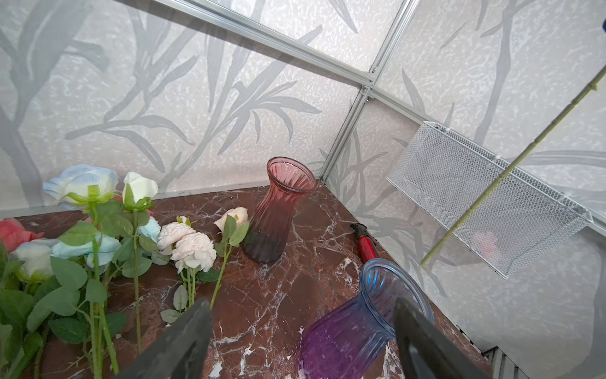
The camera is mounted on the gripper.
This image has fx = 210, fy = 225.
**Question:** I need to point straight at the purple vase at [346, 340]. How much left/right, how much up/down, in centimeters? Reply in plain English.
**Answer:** Approximately 6.5 cm right and 22.6 cm down.

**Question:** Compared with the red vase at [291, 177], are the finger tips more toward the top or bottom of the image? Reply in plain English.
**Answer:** The finger tips are closer to the bottom edge than the red vase at [291, 177].

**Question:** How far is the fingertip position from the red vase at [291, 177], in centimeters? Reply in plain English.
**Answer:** 35.7 cm in a straight line.

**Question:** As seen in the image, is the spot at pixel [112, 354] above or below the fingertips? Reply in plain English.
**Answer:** The spot at pixel [112, 354] appears below the fingertips in the image.

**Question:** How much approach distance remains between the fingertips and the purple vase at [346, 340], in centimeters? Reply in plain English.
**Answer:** 11.6 cm more.

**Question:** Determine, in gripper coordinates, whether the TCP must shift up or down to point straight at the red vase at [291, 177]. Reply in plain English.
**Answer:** You'd move down.

